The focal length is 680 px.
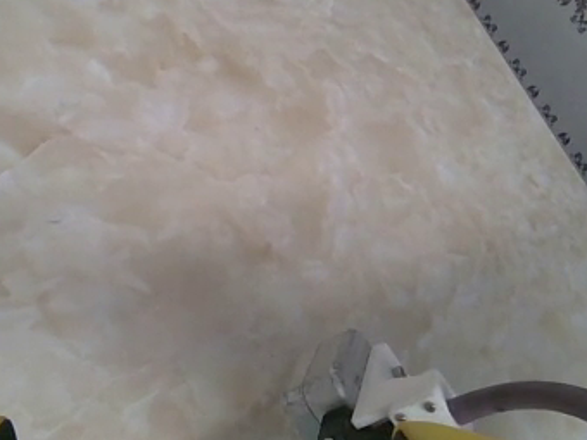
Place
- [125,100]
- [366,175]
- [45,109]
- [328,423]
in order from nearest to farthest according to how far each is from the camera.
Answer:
1. [328,423]
2. [45,109]
3. [125,100]
4. [366,175]

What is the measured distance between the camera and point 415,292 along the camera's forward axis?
44.5cm

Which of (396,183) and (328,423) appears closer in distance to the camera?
(328,423)

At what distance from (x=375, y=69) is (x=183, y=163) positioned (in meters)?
0.22

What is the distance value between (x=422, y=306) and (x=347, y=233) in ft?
0.21

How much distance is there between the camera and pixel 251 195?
15.79 inches

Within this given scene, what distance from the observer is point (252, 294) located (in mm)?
368

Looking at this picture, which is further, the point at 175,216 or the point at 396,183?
the point at 396,183

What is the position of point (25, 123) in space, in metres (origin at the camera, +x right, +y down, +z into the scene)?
(-0.137, -0.049, 0.332)

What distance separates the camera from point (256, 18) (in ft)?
1.59

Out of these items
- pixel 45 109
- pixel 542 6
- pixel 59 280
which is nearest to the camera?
pixel 59 280

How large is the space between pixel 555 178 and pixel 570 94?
0.16 m

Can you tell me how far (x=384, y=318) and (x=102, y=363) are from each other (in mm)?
182

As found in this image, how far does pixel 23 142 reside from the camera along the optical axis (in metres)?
0.33

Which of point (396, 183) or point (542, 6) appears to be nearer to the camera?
point (396, 183)

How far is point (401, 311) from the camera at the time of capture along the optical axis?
0.43 m

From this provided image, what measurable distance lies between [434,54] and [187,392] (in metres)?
0.40

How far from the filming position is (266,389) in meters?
0.35

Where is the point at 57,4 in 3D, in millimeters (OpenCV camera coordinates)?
(-138, -127, 382)

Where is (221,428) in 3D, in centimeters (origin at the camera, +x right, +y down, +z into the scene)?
(-3.4, 9.8, 32.0)

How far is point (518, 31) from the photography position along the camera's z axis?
2.493ft

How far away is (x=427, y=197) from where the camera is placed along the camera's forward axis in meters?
0.50

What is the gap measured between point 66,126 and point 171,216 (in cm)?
7.3
